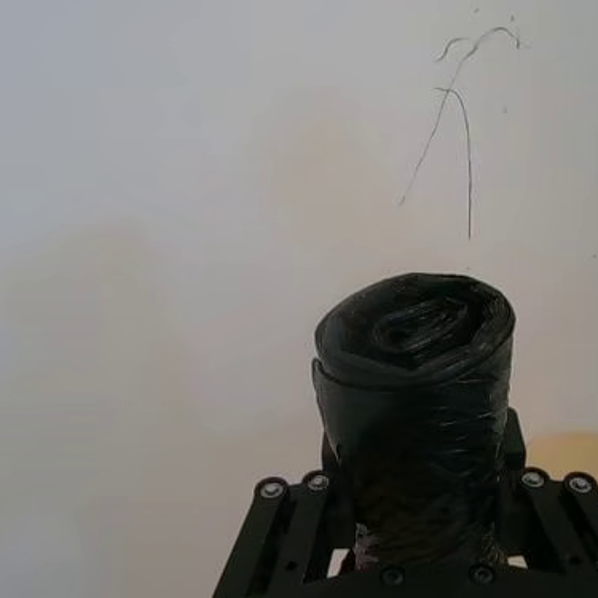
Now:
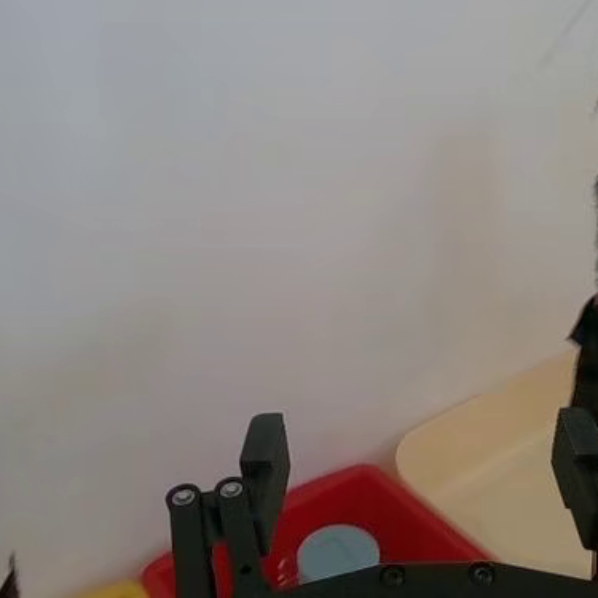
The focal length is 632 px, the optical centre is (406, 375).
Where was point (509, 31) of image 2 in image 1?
[355, 190]
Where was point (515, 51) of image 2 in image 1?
[368, 207]
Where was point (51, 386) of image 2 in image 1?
out of view
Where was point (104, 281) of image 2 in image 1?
out of view
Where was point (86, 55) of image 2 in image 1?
out of view
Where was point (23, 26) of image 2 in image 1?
out of view
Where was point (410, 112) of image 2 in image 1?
[267, 302]
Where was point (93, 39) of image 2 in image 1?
out of view
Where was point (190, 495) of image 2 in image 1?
on the gripper
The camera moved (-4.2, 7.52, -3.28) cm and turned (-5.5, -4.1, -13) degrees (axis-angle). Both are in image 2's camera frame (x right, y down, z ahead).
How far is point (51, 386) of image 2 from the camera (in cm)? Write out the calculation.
Match in image 1: out of view, so can't triangulate
Depth by eye ≈ 32.6 cm
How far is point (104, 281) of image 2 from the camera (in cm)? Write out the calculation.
Match in image 1: out of view, so can't triangulate
Depth by eye ≈ 32.2 cm
